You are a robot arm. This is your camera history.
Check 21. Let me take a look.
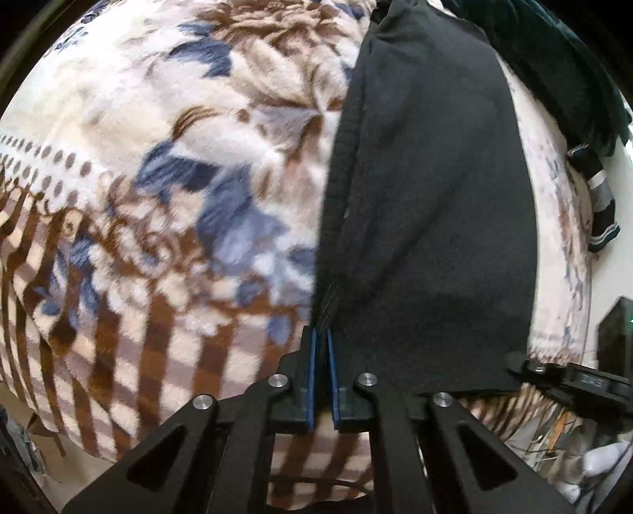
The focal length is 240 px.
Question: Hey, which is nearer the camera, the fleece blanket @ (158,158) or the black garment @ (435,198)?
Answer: fleece blanket

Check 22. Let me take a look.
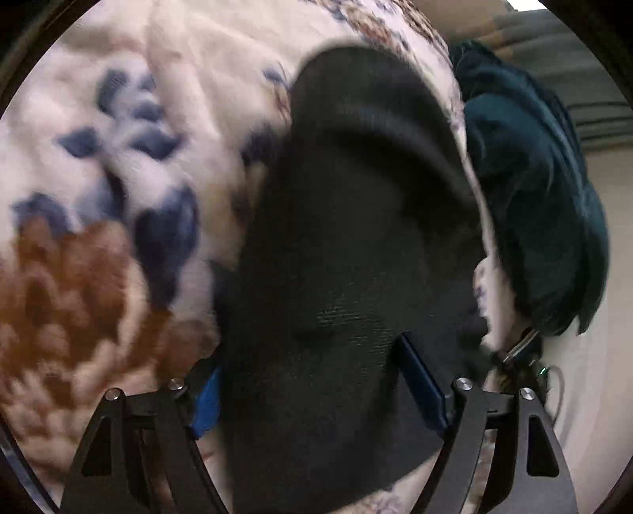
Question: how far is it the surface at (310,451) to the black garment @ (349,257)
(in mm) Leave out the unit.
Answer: 92

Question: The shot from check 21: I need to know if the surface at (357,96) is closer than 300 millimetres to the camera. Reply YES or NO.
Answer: YES

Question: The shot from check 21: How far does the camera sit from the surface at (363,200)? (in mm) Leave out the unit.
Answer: 137

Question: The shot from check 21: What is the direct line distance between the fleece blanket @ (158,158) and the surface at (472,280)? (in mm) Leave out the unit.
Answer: 222

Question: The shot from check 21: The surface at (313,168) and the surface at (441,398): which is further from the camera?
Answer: surface at (313,168)

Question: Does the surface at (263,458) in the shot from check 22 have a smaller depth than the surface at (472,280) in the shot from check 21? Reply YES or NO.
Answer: YES

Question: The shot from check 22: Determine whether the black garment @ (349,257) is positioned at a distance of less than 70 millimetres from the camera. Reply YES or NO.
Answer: NO

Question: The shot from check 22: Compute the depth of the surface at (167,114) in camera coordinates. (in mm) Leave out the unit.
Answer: 81

